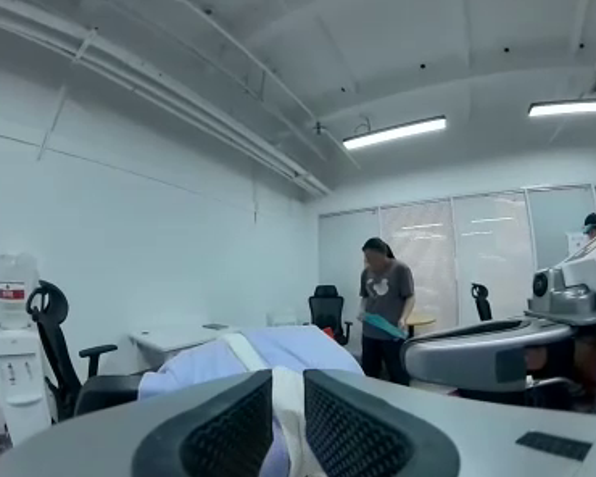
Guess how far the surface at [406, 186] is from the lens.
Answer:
347.9 cm
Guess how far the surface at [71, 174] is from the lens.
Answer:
137.2 cm
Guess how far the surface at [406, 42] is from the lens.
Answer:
216.8 cm
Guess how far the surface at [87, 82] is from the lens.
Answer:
143.4 cm
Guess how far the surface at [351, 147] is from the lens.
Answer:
277.1 cm
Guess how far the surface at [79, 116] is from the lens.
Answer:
140.7 cm
